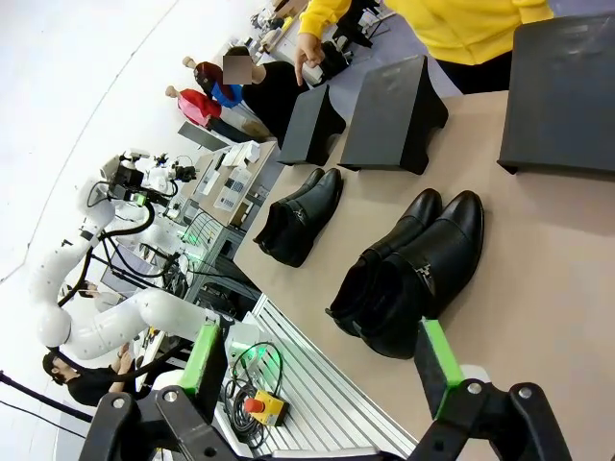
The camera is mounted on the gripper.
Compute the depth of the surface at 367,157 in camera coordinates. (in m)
0.701
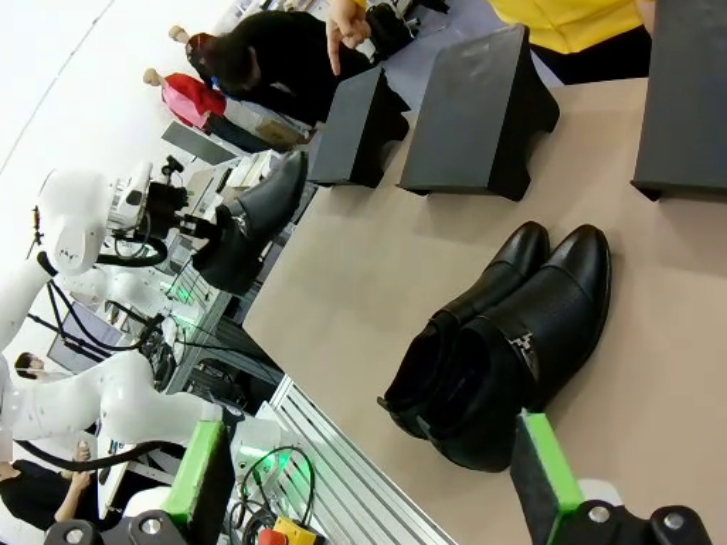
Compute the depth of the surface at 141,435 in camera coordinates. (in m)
0.912
